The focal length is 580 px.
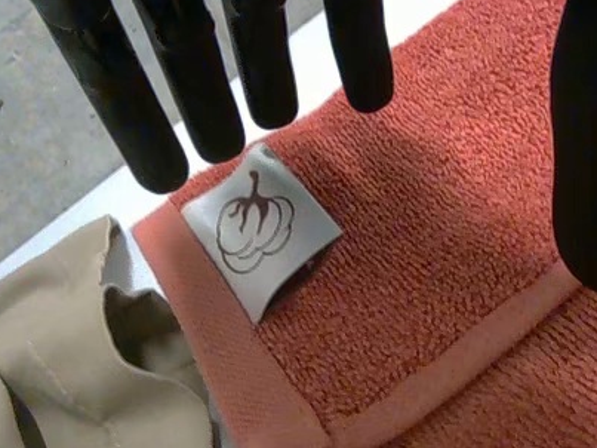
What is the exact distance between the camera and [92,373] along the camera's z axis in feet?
0.541

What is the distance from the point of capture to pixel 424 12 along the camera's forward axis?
378 mm

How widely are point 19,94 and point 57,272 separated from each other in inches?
10.82

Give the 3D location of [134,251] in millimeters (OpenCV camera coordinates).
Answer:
(-85, 14, 309)

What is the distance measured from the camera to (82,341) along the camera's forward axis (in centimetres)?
16.6

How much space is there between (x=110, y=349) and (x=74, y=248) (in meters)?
0.153

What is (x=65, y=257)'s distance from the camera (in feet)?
0.991

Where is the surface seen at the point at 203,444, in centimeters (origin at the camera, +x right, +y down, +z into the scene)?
(-2.4, 5.5, 14.6)

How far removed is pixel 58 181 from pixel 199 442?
441 mm

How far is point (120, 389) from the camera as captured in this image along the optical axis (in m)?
0.163

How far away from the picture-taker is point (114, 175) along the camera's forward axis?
543 mm

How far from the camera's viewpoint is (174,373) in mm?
182

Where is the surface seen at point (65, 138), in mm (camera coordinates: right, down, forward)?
(-205, -75, 533)

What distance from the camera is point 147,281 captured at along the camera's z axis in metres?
0.271

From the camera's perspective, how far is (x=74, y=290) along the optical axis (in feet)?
0.858

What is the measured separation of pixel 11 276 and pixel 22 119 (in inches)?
9.33
